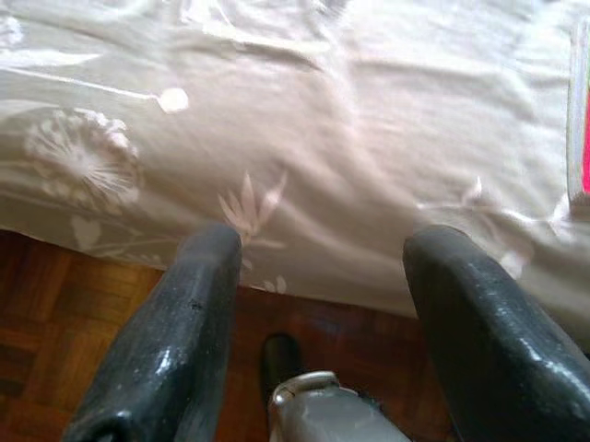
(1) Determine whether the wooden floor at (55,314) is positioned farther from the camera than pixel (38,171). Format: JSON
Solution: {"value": true}
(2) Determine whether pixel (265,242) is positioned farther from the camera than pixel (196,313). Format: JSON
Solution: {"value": true}
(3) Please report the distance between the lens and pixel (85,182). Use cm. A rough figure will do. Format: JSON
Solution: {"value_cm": 28}
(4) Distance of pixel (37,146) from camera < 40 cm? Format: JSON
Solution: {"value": true}
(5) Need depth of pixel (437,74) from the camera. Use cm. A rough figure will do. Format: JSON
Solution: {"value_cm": 29}
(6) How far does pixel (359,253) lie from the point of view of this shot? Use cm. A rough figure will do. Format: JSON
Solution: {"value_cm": 29}
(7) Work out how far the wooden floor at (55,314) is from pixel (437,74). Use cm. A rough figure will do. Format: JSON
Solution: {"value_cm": 73}
